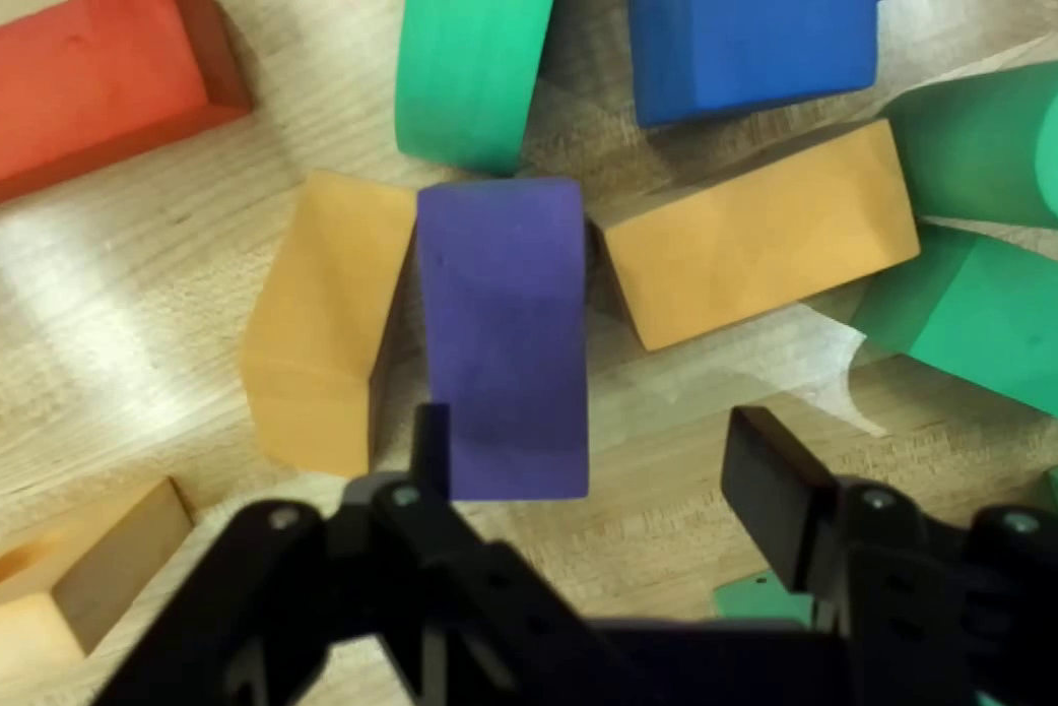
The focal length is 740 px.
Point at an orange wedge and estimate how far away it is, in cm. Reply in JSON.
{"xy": [326, 336], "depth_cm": 21.5}
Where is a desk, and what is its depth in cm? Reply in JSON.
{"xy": [113, 397], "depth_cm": 26.8}
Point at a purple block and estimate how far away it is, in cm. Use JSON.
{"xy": [508, 340], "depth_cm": 18.5}
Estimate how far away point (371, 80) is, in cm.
23.7
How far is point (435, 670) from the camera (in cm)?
10.2
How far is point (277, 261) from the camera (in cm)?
22.5
